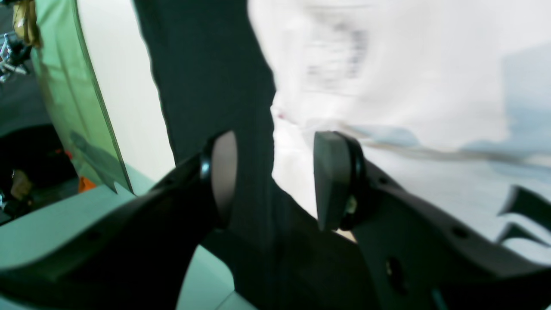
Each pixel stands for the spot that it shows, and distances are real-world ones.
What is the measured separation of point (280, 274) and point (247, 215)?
10.0cm

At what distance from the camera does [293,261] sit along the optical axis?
301mm

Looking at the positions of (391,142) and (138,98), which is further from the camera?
(138,98)

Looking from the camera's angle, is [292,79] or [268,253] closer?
[292,79]

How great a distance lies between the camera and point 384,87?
0.15 meters

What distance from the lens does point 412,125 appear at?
148 mm

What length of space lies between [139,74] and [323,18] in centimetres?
33.6

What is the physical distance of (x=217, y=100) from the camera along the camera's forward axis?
0.873ft

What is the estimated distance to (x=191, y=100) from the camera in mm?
303

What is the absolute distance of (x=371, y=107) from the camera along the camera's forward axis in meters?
0.16

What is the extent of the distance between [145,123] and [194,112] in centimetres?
19.1

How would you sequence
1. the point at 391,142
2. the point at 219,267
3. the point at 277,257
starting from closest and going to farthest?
the point at 391,142 < the point at 277,257 < the point at 219,267

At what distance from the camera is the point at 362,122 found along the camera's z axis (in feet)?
0.56

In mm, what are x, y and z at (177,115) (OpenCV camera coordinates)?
(-150, -61, 342)

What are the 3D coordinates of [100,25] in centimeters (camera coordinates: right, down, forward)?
(-31.0, -22.7, 39.9)

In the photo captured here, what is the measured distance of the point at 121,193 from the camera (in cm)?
68.3

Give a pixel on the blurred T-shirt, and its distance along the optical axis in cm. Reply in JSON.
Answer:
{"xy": [387, 86], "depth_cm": 15.0}

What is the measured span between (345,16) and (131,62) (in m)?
0.37
